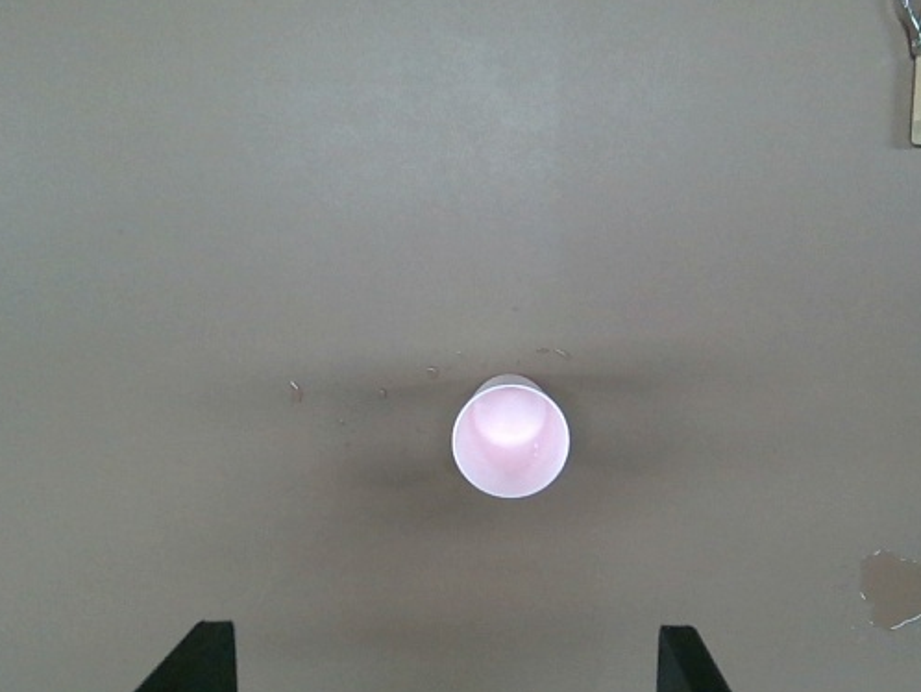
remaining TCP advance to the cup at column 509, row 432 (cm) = 38
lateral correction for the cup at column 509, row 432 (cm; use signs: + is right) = 2
